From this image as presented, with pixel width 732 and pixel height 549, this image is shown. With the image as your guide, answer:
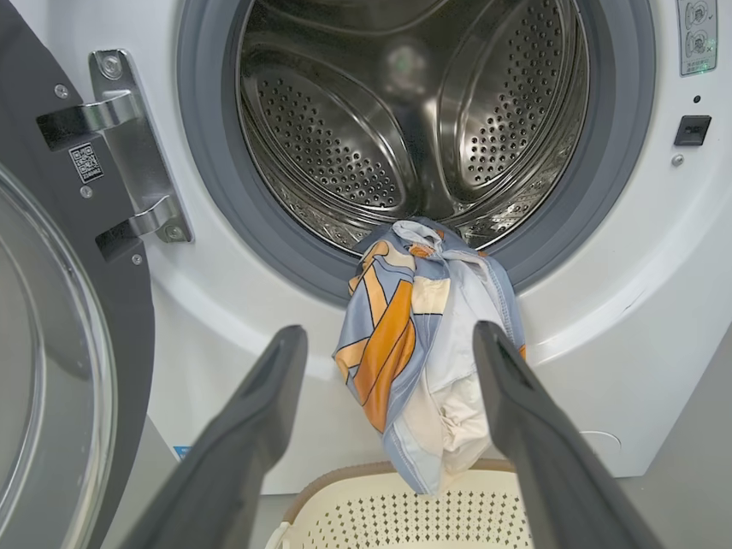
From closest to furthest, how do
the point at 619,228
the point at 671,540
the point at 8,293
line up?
the point at 8,293 < the point at 619,228 < the point at 671,540

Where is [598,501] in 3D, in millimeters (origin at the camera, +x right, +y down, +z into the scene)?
(34, 34, 60)

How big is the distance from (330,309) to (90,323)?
0.22 metres

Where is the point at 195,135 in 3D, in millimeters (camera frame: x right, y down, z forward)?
(-116, -94, 294)

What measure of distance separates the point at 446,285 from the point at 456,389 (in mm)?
83

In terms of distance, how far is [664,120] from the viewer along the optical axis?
270 millimetres

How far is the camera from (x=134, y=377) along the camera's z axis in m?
0.30

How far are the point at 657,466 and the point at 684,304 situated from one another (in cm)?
30.6

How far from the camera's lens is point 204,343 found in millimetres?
385

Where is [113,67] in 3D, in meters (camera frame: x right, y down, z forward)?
(-0.156, -0.127, 0.266)

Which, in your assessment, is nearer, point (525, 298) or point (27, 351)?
point (27, 351)

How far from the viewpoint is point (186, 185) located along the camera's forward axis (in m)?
0.32

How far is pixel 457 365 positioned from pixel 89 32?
1.088ft

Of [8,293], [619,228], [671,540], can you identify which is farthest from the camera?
[671,540]

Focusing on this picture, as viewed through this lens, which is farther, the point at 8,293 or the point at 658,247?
the point at 658,247

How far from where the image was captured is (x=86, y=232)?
0.842ft

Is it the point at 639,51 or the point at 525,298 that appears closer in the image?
the point at 639,51

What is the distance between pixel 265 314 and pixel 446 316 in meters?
0.16

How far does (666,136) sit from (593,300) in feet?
0.48

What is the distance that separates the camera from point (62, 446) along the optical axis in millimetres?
217

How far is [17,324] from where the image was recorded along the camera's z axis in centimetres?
23.1

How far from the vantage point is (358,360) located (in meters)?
0.33

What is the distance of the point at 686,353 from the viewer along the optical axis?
0.37 meters
